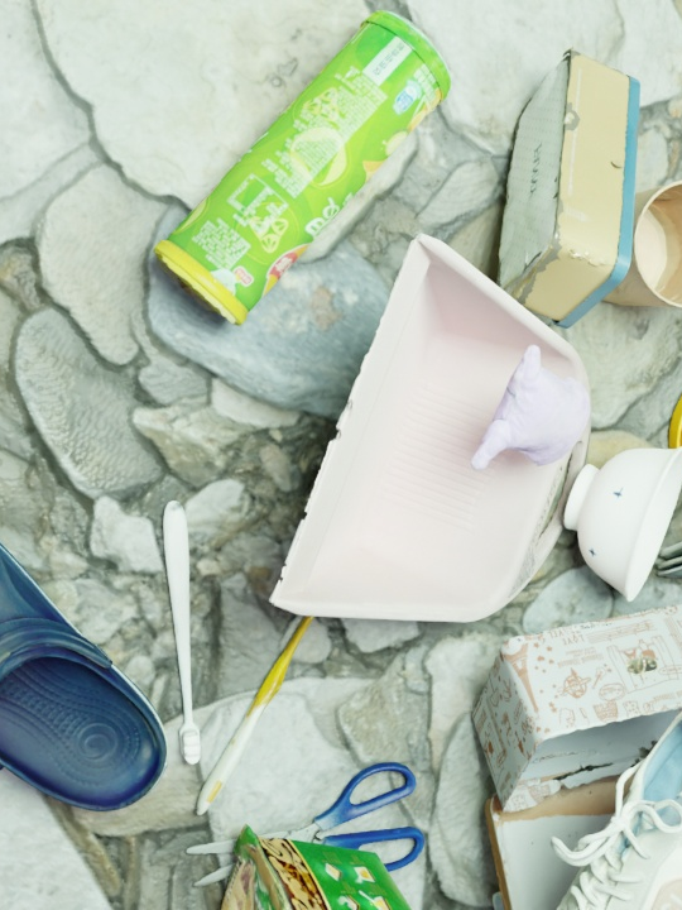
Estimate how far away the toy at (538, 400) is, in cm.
73.8
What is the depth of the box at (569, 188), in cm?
76.2
